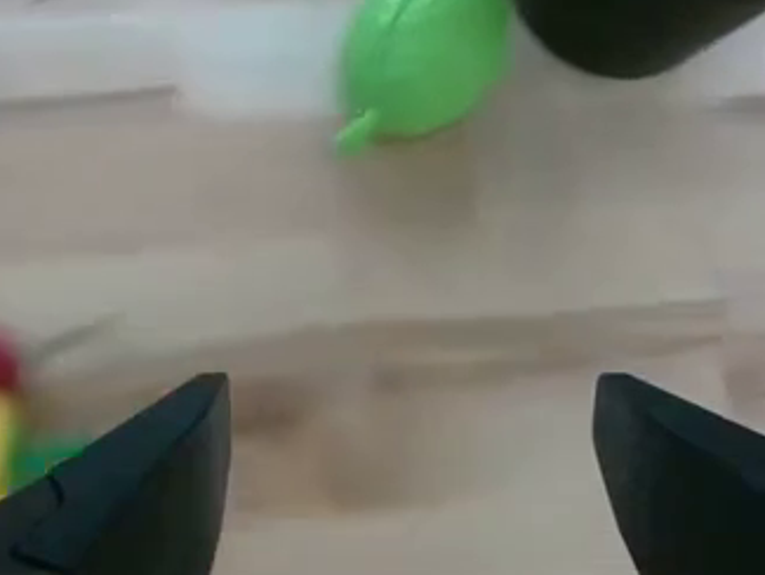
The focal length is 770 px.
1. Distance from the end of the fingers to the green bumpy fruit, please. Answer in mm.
150
